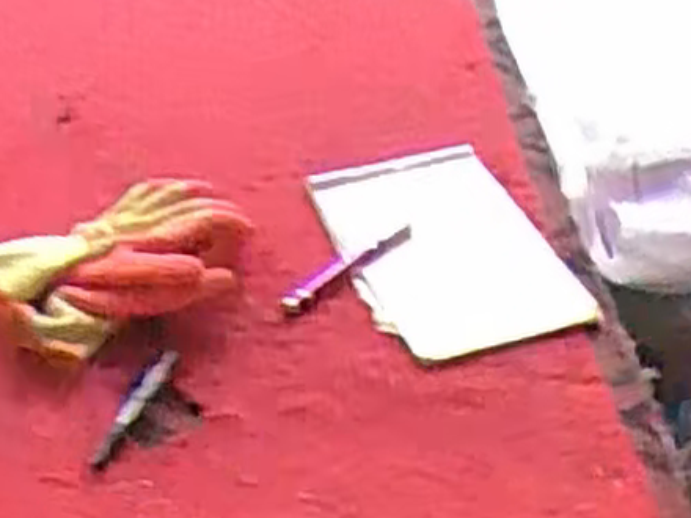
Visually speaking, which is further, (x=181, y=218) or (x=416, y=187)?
(x=416, y=187)

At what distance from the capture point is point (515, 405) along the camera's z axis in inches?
38.23

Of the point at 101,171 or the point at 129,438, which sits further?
the point at 101,171

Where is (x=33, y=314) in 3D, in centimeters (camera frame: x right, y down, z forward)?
(-25.9, 4.6, 96.7)

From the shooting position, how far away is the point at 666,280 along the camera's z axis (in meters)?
1.67

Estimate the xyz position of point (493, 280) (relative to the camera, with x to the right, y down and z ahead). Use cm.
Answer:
(13.1, 1.9, 105.2)

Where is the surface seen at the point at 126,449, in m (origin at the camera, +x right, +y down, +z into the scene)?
(-0.169, 0.147, 0.903)

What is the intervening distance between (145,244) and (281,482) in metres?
0.26

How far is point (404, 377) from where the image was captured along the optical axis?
1.00 meters

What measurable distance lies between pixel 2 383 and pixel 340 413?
0.28 meters

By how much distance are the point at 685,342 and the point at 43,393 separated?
1.10 m

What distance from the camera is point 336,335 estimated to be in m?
1.02

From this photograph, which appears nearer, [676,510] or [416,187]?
[676,510]

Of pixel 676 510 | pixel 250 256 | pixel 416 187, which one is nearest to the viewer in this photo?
pixel 676 510

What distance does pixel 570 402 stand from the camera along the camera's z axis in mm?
982

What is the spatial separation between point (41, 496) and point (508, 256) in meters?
0.46

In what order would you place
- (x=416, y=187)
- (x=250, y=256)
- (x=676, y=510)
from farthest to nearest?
1. (x=416, y=187)
2. (x=250, y=256)
3. (x=676, y=510)

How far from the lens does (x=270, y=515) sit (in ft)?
2.85

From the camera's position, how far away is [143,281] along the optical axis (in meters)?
0.99

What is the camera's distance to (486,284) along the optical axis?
105.0cm

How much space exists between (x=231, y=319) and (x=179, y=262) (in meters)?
0.07

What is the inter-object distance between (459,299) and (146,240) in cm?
28.2

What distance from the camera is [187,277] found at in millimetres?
1008
